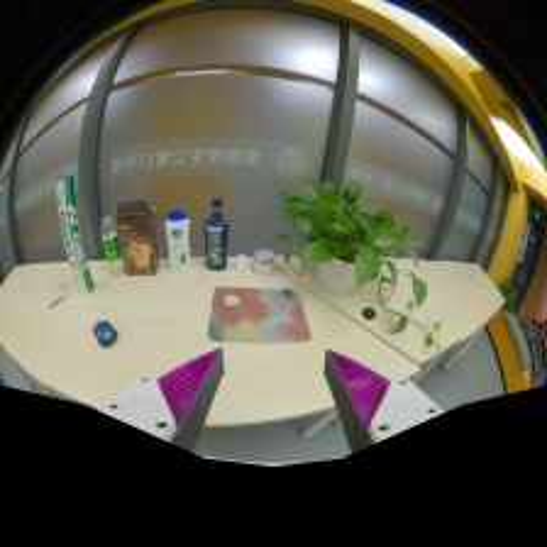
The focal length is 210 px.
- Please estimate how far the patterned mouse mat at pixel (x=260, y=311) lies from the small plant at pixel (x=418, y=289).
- 44.1 centimeters
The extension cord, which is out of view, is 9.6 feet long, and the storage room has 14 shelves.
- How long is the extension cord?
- The extension cord is 9.6 feet long.
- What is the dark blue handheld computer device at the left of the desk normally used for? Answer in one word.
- Pointing
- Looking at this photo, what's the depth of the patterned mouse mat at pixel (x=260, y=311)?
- 57.6 centimeters
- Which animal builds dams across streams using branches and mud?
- The beaver
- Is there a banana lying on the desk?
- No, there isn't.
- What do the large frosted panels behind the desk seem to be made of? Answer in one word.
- Glass
